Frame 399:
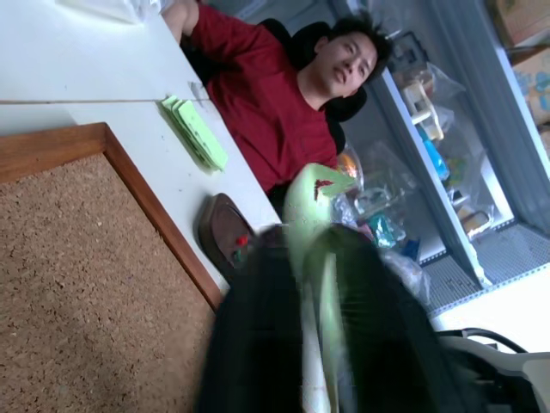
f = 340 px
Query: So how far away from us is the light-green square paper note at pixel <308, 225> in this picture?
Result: 91 millimetres.
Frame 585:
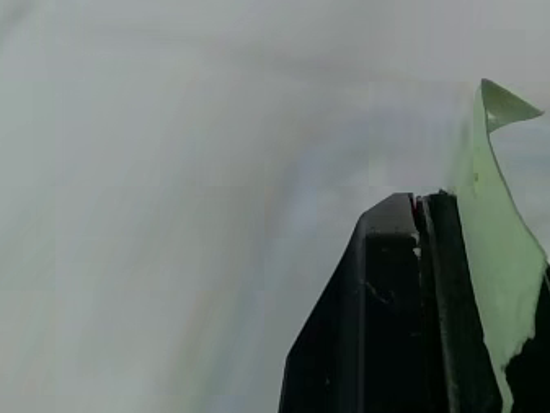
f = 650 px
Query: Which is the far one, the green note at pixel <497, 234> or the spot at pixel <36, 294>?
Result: The spot at pixel <36, 294>.
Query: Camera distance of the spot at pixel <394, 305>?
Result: 65 millimetres.
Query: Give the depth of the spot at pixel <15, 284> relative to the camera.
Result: 278 millimetres.
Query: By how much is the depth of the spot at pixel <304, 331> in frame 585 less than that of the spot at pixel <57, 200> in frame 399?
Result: 95 millimetres.
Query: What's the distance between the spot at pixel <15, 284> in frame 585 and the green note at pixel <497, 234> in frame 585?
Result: 245 millimetres.
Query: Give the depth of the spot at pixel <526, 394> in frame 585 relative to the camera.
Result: 59 millimetres.
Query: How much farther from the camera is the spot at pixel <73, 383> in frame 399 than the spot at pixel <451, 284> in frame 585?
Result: 61 millimetres.
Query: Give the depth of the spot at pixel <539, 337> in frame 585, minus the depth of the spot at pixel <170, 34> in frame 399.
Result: -562 millimetres.
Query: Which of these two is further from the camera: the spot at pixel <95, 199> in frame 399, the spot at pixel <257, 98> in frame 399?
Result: The spot at pixel <257, 98> in frame 399.
